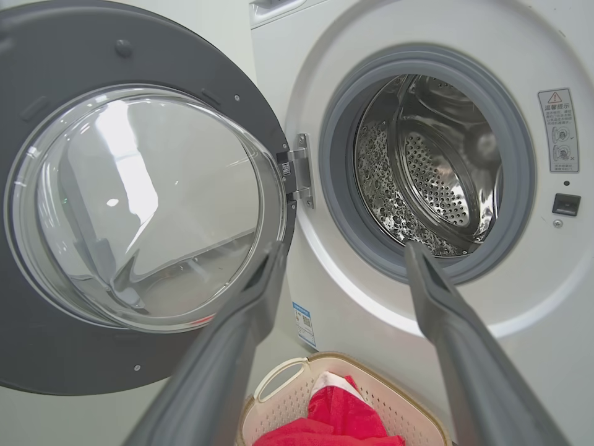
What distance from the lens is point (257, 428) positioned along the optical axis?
47.4cm

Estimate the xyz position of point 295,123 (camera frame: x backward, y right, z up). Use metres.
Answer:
(-0.492, -0.003, 0.159)

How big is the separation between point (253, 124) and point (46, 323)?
1.046 feet

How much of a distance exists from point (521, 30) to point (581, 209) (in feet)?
0.56

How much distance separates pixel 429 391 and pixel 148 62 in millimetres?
580

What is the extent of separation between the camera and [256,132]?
443 millimetres

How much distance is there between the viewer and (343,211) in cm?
50.7

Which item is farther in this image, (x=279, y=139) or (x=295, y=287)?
(x=295, y=287)

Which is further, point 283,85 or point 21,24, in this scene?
point 283,85

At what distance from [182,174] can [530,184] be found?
357 millimetres

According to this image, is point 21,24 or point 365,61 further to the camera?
point 365,61

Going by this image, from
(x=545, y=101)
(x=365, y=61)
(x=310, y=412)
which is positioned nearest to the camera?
(x=545, y=101)

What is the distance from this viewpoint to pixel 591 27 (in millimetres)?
197

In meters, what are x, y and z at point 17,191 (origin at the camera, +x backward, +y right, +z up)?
(-0.276, -0.236, 0.026)

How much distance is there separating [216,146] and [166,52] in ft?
0.35

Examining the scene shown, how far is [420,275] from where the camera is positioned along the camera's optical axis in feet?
0.28

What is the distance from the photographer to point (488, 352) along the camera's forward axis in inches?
2.30

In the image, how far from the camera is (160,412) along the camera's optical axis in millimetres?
56

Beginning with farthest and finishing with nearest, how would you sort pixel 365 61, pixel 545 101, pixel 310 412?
pixel 310 412 > pixel 365 61 > pixel 545 101

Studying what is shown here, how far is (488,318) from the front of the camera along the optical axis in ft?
1.19

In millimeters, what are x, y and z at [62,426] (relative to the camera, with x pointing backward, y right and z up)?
(-641, -469, -407)

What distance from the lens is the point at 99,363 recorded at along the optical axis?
1.146 ft

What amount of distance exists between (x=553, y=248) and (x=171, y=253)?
0.40 m
